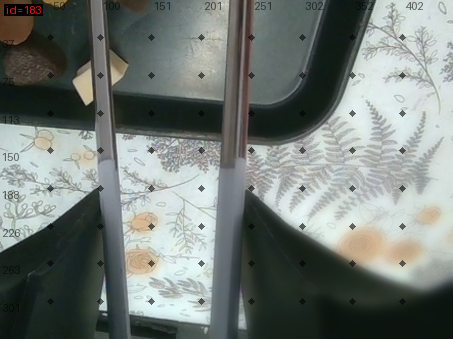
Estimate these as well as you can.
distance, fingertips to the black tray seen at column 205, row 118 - 12.3 centimetres.
